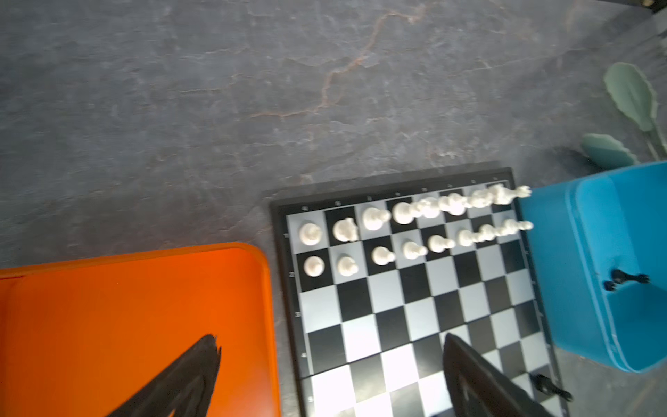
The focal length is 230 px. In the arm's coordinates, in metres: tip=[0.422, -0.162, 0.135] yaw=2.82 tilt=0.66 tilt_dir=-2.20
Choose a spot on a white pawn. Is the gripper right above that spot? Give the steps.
White pawn: pixel (383, 255)
Going straight down, the gripper lands at: (298, 297)
Error right in the image: about 0.076 m
Error up in the image: about 0.032 m
Image right, in the arm's axes = (cos(yaw), sin(yaw)) = (cos(2.82), sin(2.82)) = (-0.949, 0.316)
Image up, in the arm's axes = (-sin(yaw), cos(yaw)) = (-0.316, -0.949)
Move = error right * image right + error up * image up = 0.076 * (-0.949, 0.316) + 0.032 * (-0.316, -0.949) = (-0.082, -0.006) m
Goal = tip + move = (0.422, -0.162) + (-0.082, -0.006) = (0.340, -0.168) m
Length of the move = sqrt((-0.082)^2 + (-0.006)^2) = 0.082 m
Lined up (within 0.02 m)? 0.082 >= 0.02, so no
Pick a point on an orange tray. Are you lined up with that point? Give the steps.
Orange tray: pixel (100, 320)
Going straight down, the gripper lands at: (298, 297)
Error right in the image: about -0.148 m
Error up in the image: about -0.012 m
Image right, in the arm's axes = (cos(yaw), sin(yaw)) = (cos(2.82), sin(2.82)) = (-0.949, 0.316)
Image up, in the arm's axes = (-sin(yaw), cos(yaw)) = (-0.316, -0.949)
Move = error right * image right + error up * image up = -0.148 * (-0.949, 0.316) + (-0.012) * (-0.316, -0.949) = (0.144, -0.035) m
Goal = tip + move = (0.422, -0.162) + (0.144, -0.035) = (0.566, -0.197) m
Length of the move = sqrt(0.144^2 + (-0.035)^2) = 0.148 m
Lined up (within 0.02 m)? 0.148 >= 0.02, so no
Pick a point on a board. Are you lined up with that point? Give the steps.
Board: pixel (371, 322)
Going straight down, the gripper lands at: (298, 297)
Error right in the image: about 0.067 m
Error up in the image: about -0.023 m
Image right, in the arm's axes = (cos(yaw), sin(yaw)) = (cos(2.82), sin(2.82)) = (-0.949, 0.316)
Image up, in the arm's axes = (-sin(yaw), cos(yaw)) = (-0.316, -0.949)
Move = error right * image right + error up * image up = 0.067 * (-0.949, 0.316) + (-0.023) * (-0.316, -0.949) = (-0.056, 0.043) m
Goal = tip + move = (0.422, -0.162) + (-0.056, 0.043) = (0.366, -0.119) m
Length of the move = sqrt((-0.056)^2 + 0.043^2) = 0.071 m
Lined up (within 0.02 m)? 0.071 >= 0.02, so no
